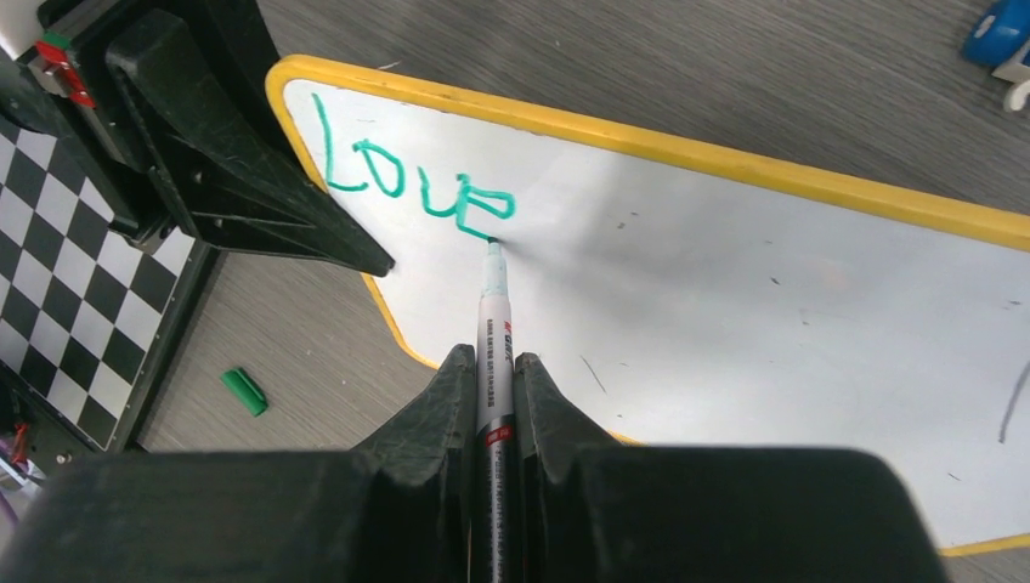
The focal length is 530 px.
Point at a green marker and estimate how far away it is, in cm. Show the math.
Pixel: (237, 381)
Endpoints: (228, 370), (264, 410)
Size in pixels = sqrt((264 - 228)^2 + (410 - 370)^2) = 54 px
Physical size ≈ 4.1 cm
Depth = focal length * physical size / size in pixels = 530 * 4.1 / 54 = 40.2 cm
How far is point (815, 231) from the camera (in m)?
0.12
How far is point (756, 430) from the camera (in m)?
0.23
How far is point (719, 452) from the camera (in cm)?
3.5
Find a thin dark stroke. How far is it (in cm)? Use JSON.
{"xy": [1024, 375], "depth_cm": 13.7}
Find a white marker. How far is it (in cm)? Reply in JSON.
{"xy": [498, 491], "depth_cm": 10.0}
